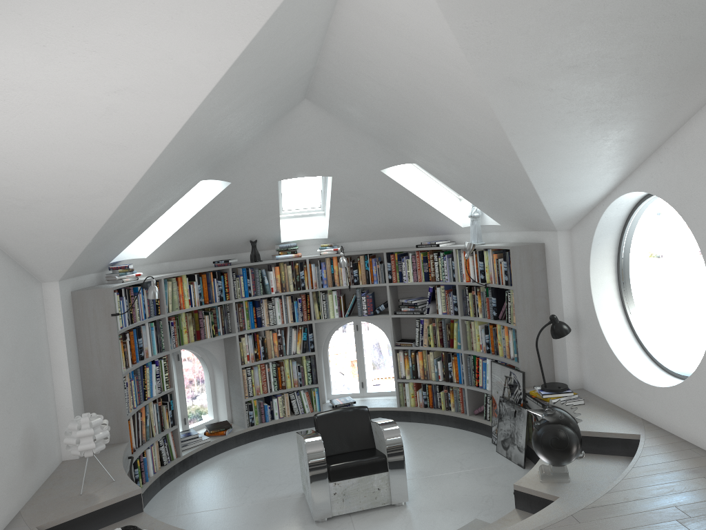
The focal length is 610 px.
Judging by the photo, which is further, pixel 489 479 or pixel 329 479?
pixel 489 479

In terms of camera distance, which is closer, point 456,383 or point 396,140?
point 396,140

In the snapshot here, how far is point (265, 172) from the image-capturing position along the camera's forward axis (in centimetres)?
616

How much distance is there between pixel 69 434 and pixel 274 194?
10.2 feet

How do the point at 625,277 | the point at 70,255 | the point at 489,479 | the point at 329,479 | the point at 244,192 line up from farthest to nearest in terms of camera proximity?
1. the point at 625,277
2. the point at 244,192
3. the point at 489,479
4. the point at 329,479
5. the point at 70,255

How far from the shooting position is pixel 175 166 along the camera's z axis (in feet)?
13.3

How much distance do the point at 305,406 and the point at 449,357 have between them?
1.86 m

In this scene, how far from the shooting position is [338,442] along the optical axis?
18.0 ft

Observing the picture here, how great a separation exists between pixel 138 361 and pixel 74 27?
401cm

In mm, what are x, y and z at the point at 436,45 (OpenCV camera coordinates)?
(416, -996, 3035)

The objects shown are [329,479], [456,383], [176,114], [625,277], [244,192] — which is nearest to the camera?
[176,114]

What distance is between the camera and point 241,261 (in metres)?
7.38

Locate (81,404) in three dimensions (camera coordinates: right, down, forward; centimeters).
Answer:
(-233, 135, 524)

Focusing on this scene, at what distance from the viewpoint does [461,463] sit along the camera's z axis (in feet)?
19.4

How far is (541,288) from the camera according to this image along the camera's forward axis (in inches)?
231

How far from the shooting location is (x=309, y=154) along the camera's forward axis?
6.10 meters

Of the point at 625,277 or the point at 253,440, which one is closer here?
the point at 253,440

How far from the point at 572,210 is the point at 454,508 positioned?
2.66 metres

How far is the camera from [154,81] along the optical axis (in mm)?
2833

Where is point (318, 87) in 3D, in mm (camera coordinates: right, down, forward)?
(-272, -1267, 4865)

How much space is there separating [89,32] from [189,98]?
59 cm

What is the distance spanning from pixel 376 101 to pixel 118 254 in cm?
309

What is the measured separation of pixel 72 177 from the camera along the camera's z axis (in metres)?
3.51
